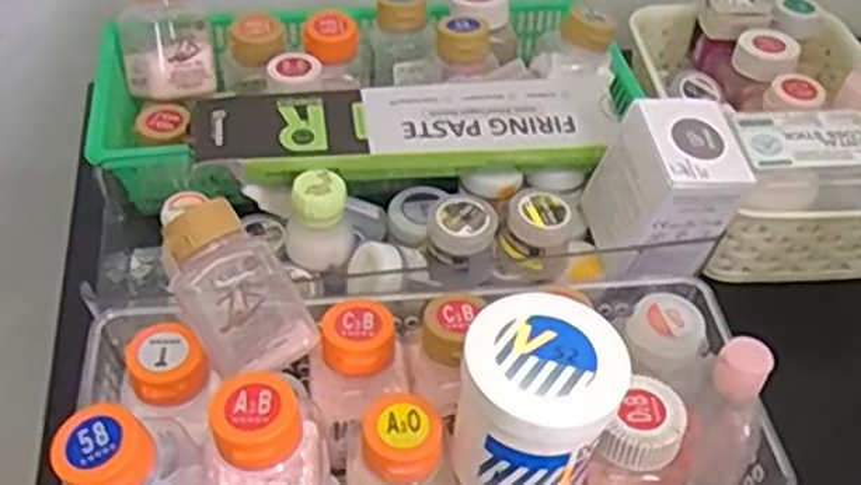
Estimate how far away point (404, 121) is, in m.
0.441
